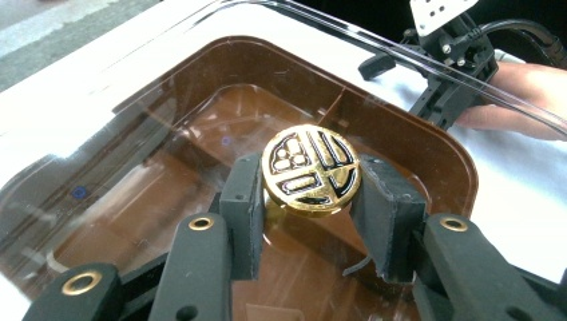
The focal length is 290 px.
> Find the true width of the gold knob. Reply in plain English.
3.4 cm or so.
